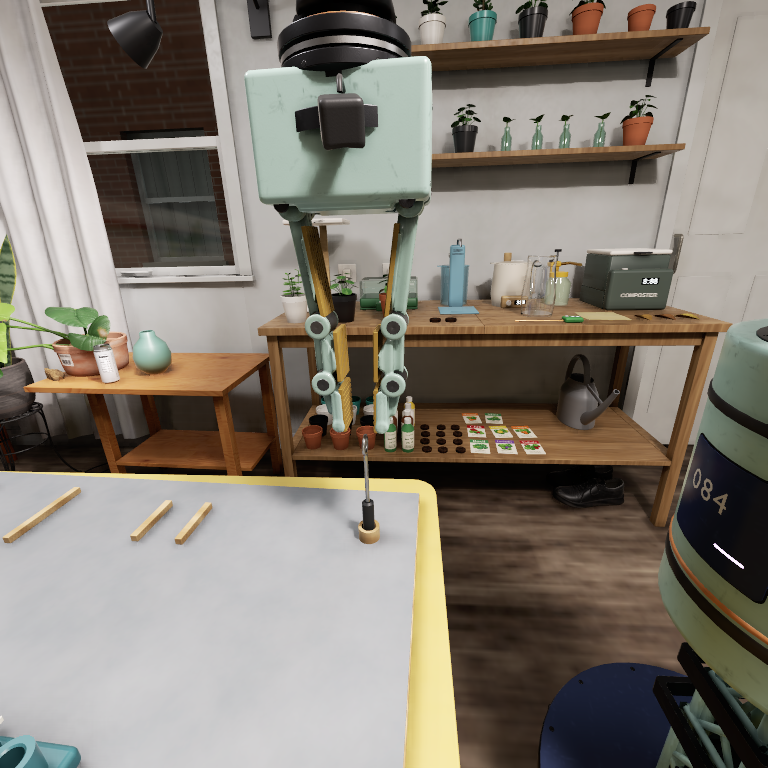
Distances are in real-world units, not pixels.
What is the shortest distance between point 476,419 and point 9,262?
2.111 metres

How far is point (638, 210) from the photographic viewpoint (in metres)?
1.688

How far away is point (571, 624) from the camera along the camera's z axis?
3.877ft

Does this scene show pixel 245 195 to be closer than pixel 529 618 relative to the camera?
No

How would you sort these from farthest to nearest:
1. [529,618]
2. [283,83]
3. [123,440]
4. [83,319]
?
1. [123,440]
2. [83,319]
3. [529,618]
4. [283,83]

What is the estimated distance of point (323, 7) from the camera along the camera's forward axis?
0.233 metres

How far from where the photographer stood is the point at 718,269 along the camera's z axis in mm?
1813

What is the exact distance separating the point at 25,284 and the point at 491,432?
7.456 ft

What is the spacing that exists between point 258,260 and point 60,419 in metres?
1.448

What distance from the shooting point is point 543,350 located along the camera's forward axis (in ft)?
6.330

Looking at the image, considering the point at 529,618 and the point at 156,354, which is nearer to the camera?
the point at 529,618

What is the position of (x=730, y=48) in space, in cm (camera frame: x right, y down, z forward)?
(135.2, -130.9, 153.2)

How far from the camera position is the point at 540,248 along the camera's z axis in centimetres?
176.8

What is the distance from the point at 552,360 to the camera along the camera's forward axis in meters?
1.944

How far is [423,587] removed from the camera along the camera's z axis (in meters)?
0.364

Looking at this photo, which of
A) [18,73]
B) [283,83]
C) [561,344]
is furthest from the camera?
[18,73]

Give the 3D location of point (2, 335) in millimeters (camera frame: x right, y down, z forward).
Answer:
(-1387, -176, 1427)

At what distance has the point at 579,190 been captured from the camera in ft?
5.503

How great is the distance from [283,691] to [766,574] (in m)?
0.426

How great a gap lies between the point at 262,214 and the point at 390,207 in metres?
1.758

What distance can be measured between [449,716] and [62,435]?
9.161ft

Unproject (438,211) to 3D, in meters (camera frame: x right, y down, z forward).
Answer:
(0.242, -0.766, 1.744)

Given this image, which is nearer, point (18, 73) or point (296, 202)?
point (296, 202)
